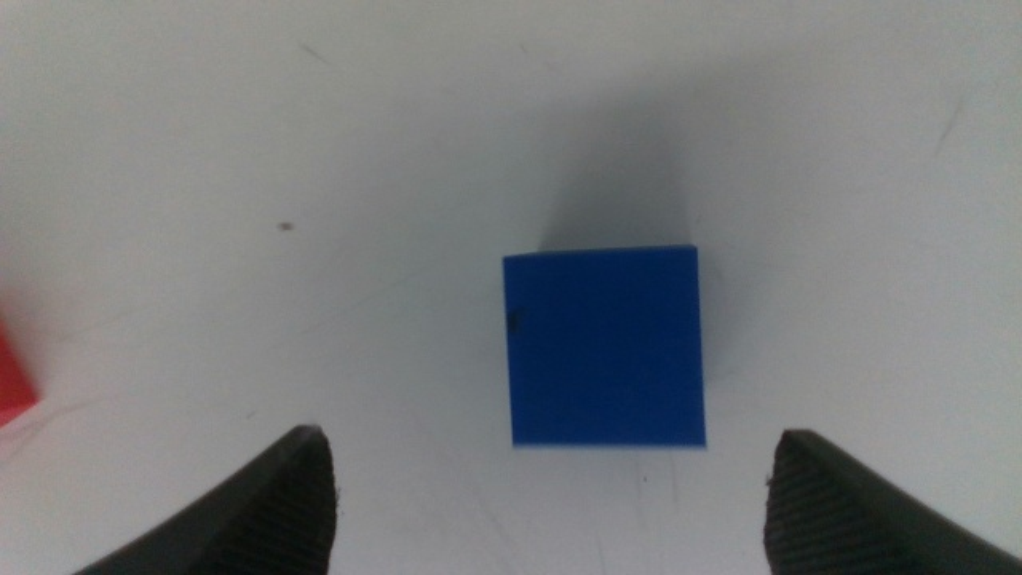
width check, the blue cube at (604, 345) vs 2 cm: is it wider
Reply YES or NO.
YES
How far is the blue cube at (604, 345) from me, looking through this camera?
Its depth is about 0.181 m.
